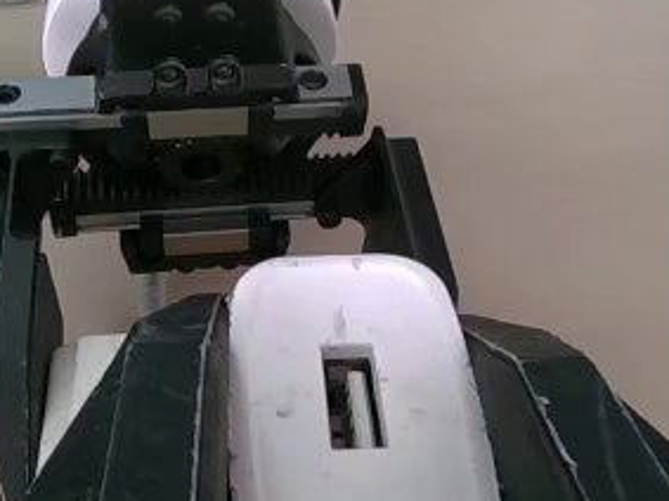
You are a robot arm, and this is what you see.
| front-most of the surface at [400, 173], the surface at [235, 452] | surface at [235, 452] |
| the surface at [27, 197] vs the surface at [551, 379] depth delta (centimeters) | 9.4 |
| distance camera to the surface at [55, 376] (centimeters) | 15.3 |
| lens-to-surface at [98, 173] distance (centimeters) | 18.0 |
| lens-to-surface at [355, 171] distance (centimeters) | 18.9 |
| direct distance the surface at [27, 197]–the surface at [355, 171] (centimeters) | 6.4 |
